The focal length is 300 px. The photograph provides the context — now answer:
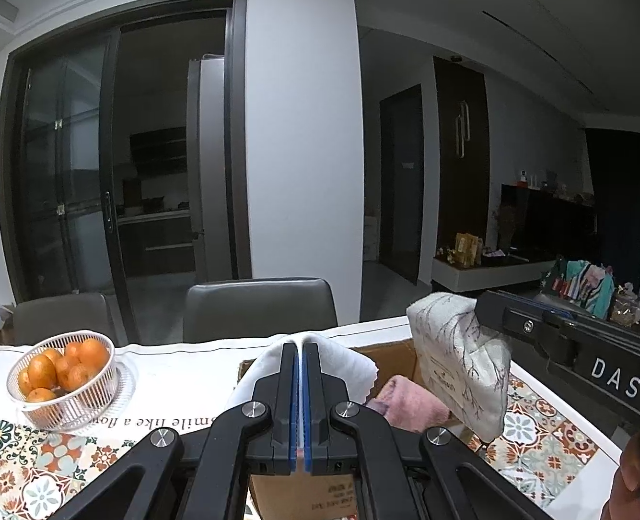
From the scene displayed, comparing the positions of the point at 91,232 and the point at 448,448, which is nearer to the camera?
the point at 448,448

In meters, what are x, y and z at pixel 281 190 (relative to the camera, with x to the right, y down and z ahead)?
(-0.182, -0.339, 1.393)

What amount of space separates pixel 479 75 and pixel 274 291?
311.9 centimetres

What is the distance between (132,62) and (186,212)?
187.2cm

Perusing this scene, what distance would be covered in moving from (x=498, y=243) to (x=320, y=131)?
2.260 meters

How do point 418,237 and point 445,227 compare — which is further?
point 418,237

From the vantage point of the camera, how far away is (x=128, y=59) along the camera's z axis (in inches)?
78.95

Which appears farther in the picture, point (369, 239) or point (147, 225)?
point (369, 239)

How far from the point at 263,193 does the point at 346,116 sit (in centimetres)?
58.0

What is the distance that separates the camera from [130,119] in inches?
106.51

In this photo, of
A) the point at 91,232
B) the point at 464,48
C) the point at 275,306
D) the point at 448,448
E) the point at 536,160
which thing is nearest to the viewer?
the point at 448,448

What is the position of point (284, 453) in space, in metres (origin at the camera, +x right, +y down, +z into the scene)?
(-0.008, 0.050, 0.065)

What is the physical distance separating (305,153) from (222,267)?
0.750 metres

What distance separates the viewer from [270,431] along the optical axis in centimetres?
7.2

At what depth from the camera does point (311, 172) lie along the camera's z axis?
1.409 metres

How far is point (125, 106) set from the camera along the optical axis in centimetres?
263.4

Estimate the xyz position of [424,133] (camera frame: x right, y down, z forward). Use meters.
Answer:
(1.039, -1.246, 2.593)

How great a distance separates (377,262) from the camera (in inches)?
151.64

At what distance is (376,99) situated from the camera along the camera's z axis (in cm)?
337.8

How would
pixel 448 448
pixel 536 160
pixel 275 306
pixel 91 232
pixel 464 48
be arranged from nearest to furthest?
pixel 448 448, pixel 275 306, pixel 91 232, pixel 464 48, pixel 536 160

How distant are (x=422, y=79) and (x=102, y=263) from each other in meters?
3.087

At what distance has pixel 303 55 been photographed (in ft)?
4.054

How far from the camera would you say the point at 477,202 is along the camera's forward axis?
102.81 inches
